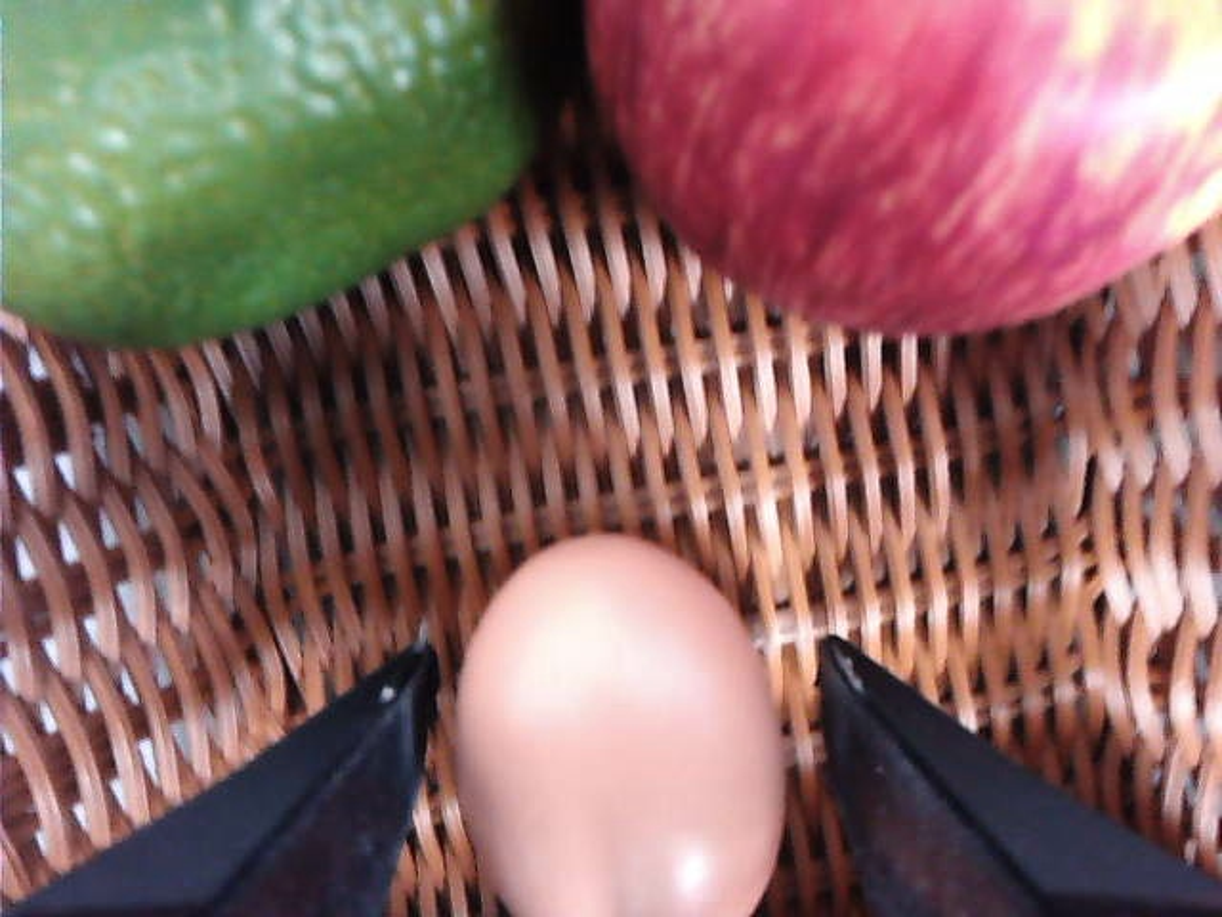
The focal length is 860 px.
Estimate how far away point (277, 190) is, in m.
0.09
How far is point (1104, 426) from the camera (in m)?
0.12
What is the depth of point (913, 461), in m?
0.13
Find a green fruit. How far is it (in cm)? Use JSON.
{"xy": [251, 155], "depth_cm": 8.4}
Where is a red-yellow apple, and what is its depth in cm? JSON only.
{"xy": [917, 144], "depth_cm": 6.0}
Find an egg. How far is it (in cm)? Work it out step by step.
Position in the image: (615, 734)
Edge pixels: (457, 725), (779, 725)
Apparent size = 779 − 457 = 322 px
Real size ≈ 4.0 cm
Distance from the camera = focal length × real size / apparent size = 860 × 4.0 / 322 = 10.7 cm
